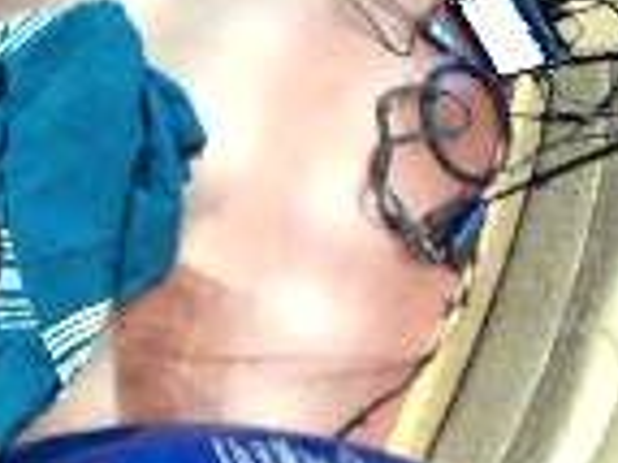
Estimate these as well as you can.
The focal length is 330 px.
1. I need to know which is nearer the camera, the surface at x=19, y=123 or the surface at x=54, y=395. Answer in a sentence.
The surface at x=19, y=123 is nearer the lens.
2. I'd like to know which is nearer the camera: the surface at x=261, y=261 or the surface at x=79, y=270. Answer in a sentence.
The surface at x=79, y=270 is closer.
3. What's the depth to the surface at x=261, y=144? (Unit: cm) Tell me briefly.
Depth: 30.0 cm.
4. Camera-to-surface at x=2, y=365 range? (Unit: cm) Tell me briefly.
About 18.3 cm.
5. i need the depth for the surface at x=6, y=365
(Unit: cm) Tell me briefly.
18.4 cm or so.
